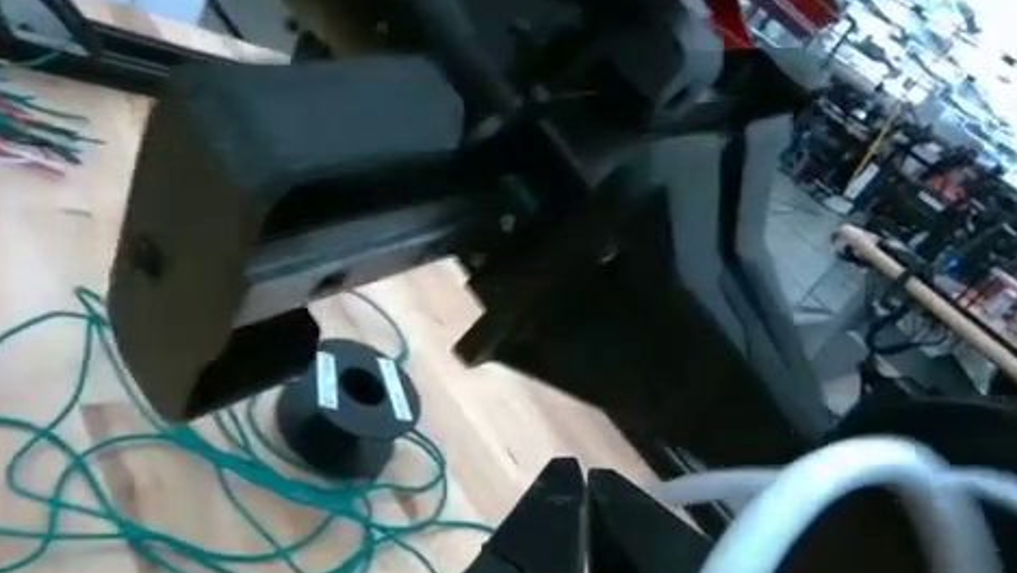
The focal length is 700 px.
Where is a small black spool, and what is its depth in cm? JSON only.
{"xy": [350, 402], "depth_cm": 35.1}
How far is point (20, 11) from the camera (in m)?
0.487
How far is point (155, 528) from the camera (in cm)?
29.1
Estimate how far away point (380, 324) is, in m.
0.489
